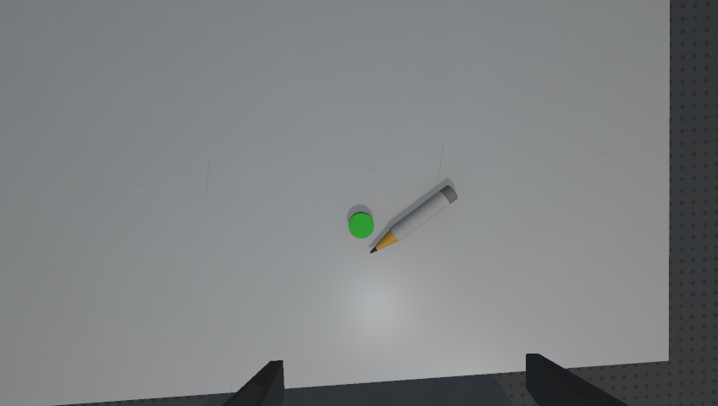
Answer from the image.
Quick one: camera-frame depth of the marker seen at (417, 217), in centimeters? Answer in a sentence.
The z-distance from the camera to the marker seen at (417, 217) is 34.2cm.
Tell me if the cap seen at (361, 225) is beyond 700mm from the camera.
No.
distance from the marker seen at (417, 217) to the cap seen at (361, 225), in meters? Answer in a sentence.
The real-world distance between the marker seen at (417, 217) and the cap seen at (361, 225) is approximately 0.056m.
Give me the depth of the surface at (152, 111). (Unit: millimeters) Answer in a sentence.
The distance between the lens and the surface at (152, 111) is 347mm.
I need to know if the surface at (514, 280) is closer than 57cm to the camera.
Yes.
